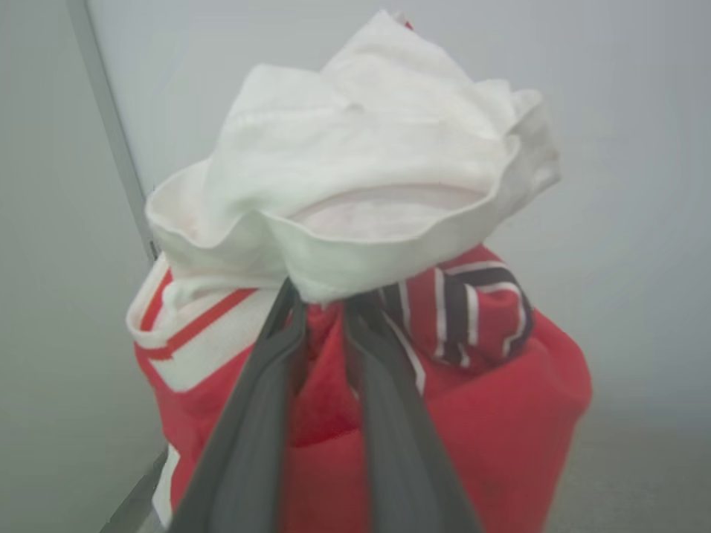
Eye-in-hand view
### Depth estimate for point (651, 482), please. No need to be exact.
35 cm

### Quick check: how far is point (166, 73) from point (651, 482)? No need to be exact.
79 cm

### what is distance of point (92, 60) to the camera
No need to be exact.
50 cm

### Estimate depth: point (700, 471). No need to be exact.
36 cm

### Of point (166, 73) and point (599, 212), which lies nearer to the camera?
point (599, 212)

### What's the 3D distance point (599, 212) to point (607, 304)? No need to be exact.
13 cm

